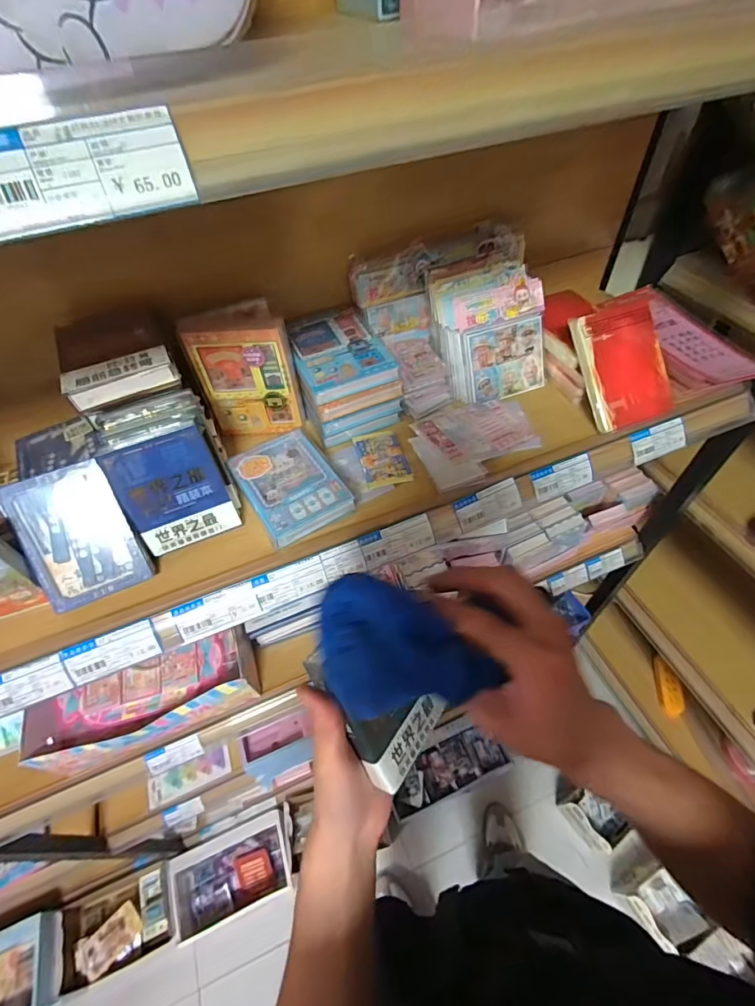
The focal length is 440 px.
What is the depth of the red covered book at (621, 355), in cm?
52.9
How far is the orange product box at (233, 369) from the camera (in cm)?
51.6
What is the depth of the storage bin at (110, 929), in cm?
114.4
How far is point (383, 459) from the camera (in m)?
0.527
